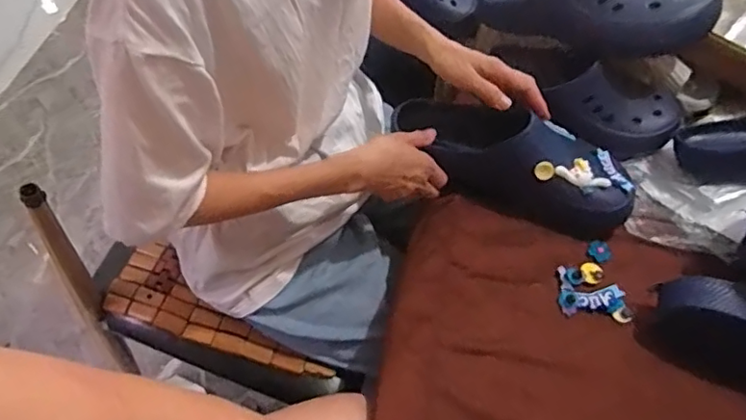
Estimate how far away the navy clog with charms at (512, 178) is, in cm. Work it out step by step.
Opposite edges: (392, 113), (632, 207)
Actual span ≈ 30.7 cm
Span in the image = √((632 - 392)² + (207 - 113)²) = 258 px
Focal length ≈ 570 px
Distance from the camera = focal length × actual span / span in the image = 570 × 30.7 / 258 = 67.8 cm
